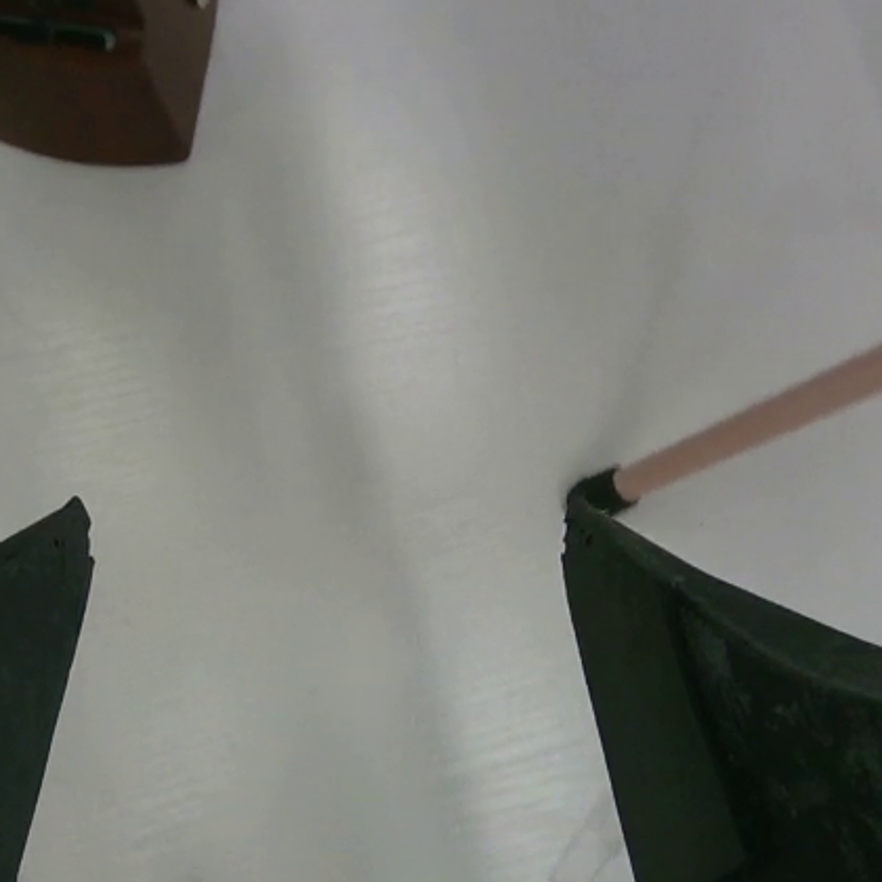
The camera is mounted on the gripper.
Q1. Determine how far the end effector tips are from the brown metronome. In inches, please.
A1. Close to 9.3 in.

